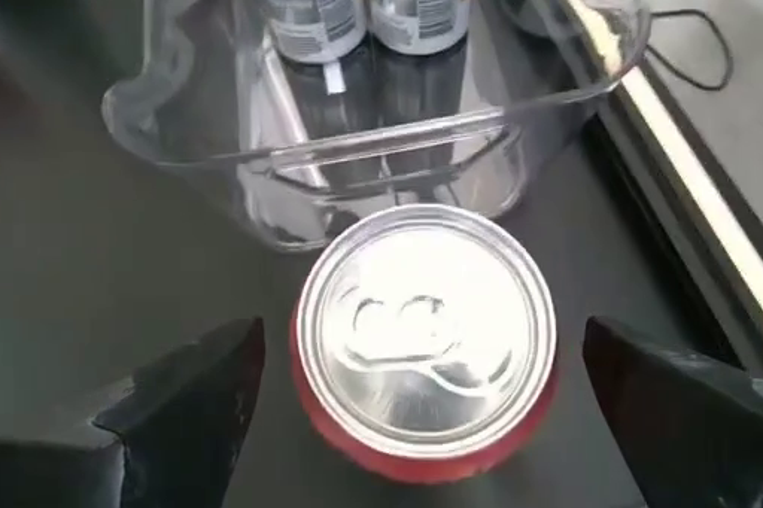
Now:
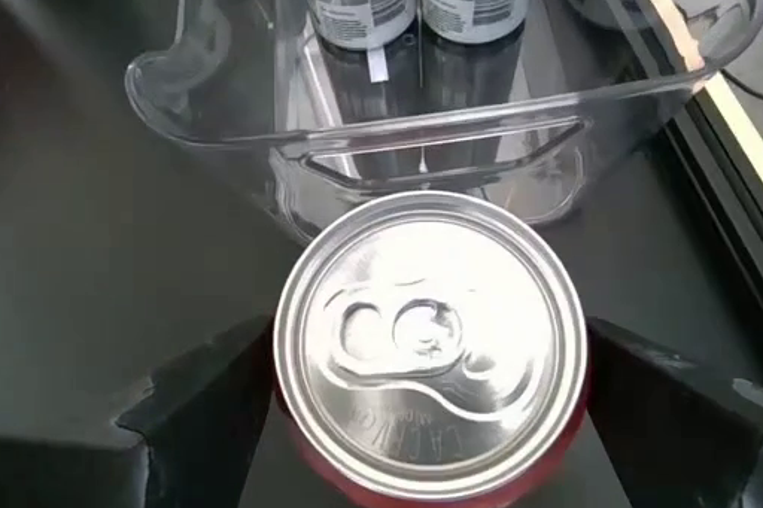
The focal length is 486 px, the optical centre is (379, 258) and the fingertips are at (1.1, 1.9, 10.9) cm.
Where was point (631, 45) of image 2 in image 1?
[561, 53]
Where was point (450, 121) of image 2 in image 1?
[407, 132]
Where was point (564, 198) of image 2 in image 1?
[510, 194]
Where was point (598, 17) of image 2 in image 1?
[532, 28]
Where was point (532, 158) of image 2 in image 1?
[483, 158]
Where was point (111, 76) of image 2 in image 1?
[71, 88]
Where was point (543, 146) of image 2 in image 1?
[491, 148]
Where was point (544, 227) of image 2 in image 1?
[496, 218]
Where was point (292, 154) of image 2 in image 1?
[258, 168]
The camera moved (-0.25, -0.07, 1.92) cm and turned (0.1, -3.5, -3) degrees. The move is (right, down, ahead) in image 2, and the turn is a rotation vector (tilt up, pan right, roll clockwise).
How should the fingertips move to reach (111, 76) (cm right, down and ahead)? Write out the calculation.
In image 1: (71, 88)
Lens distortion: small
Without the rotation = (71, 88) rotated by (-0.1, 3.5, 3) degrees = (120, 80)
Shift in x = 120 - 111 = 9 px, too small to triangulate
Estimated depth ≈ 27.9 cm
Right of the camera ≈ -15.6 cm
Down from the camera ≈ -10.6 cm
Offset = (right, down, depth) - fingertips = (-15.6, -10.6, 27.9) - (1.1, 1.9, 10.9) = (-16.7, -12.5, 17.0) cm
Between the fingers? no
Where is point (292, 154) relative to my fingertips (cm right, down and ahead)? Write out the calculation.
In image 1: (258, 168)
Lens distortion: small
Without the rotation = (258, 168) rotated by (-0.1, 3.5, 3) degrees = (294, 165)
Shift in y = 165 - 154 = 11 px
Pixels from centre = 165 - 258 = -93 px
Depth = (focal length × move down - pixels from centre × move ahead) / shift = (486 × (-0.07) - (-93) × 1.92) / 11 = (-34.02 - (-178.56)) / 11 = 144.54 / 11 = 13.1 cm
Right of the camera = (x - centre x) × depth / focal length = (292 - 379) × 13.1 / 486 = -2.3 cm
Down from the camera = (y - centre y) × depth / focal length = (154 - 258) × 13.1 / 486 = -2.8 cm
Offset = (right, down, depth) - fingertips = (-2.3, -2.8, 13.1) - (1.1, 1.9, 10.9) = (-3.4, -4.7, 2.2) cm
Between the fingers? no
